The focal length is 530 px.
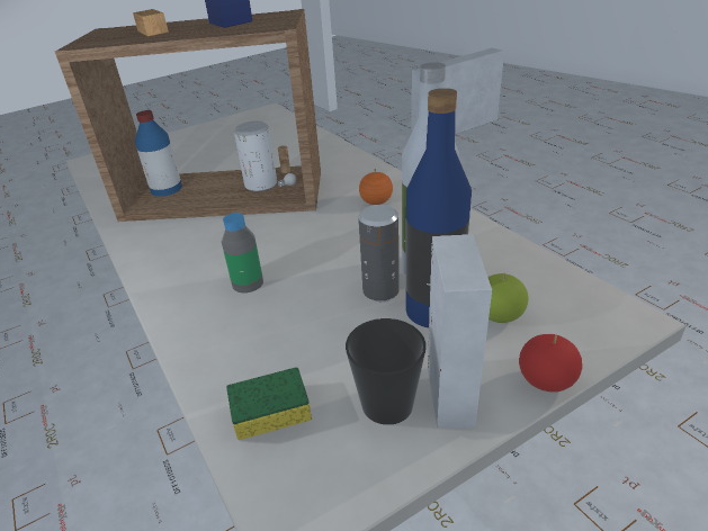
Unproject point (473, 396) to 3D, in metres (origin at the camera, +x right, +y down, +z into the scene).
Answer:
(0.122, 0.135, 0.550)

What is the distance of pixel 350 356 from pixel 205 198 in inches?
23.73

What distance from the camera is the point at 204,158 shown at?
4.043ft

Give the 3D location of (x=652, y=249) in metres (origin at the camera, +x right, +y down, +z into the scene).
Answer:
(1.117, -0.061, 2.062)

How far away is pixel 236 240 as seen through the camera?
2.457ft

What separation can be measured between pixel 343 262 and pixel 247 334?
0.209 metres

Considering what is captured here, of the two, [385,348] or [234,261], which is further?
[234,261]

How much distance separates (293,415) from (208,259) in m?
0.390

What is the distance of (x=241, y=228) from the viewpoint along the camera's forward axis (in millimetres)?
749

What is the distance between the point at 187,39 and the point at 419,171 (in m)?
0.462

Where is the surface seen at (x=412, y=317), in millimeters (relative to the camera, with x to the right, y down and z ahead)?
(79, 71, 722)

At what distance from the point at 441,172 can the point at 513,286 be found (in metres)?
0.188

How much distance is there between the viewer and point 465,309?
1.584 ft

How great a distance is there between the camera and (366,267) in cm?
73.3

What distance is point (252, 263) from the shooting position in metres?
0.776

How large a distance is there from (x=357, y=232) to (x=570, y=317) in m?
0.369

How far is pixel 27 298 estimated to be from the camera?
6.661 feet

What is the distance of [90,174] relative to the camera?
1198 mm

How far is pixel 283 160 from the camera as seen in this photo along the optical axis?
3.525 ft
